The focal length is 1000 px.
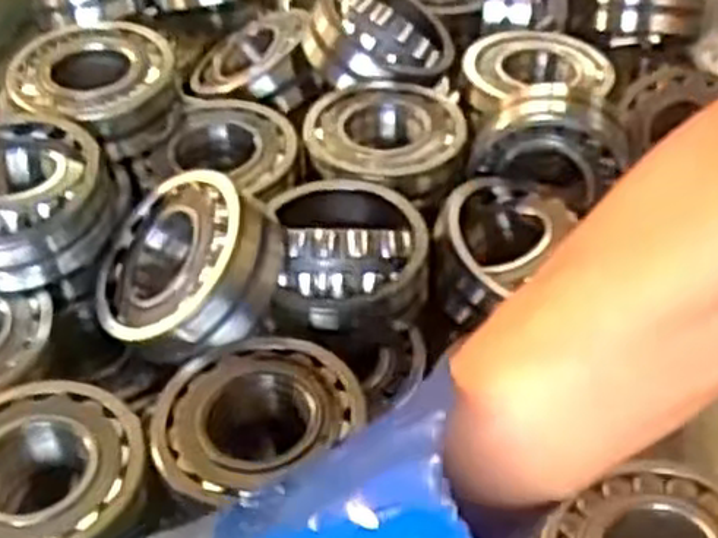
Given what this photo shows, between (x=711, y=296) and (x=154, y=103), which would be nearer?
(x=711, y=296)

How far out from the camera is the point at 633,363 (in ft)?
1.158

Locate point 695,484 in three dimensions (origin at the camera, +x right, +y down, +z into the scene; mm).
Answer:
(183, 117, 545)

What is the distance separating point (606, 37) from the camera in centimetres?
89.4

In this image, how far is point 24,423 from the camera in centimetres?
53.8

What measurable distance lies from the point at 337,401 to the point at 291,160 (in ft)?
0.689

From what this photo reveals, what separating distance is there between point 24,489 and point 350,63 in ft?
1.321

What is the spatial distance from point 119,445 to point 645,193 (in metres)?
0.316

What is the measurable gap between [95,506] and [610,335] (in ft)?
0.956

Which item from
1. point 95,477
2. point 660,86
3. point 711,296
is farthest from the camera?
point 660,86

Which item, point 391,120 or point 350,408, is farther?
point 391,120

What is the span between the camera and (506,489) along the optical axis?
36.4 centimetres

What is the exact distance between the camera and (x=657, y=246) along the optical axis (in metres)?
0.346

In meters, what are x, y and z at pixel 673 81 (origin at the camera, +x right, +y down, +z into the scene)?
(0.246, -0.147, 0.784)

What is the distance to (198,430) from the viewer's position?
53.8 cm

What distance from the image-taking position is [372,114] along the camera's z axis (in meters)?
0.747

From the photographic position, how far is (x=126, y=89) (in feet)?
2.329

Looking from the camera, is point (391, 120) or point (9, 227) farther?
point (391, 120)

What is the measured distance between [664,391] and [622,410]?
0.016m

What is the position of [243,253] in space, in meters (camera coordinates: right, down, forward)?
(-0.069, -0.009, 0.600)

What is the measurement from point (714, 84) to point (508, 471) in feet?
1.718

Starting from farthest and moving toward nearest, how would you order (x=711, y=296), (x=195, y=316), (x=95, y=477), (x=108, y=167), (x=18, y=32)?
(x=18, y=32)
(x=108, y=167)
(x=195, y=316)
(x=95, y=477)
(x=711, y=296)

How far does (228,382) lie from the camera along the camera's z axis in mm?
559
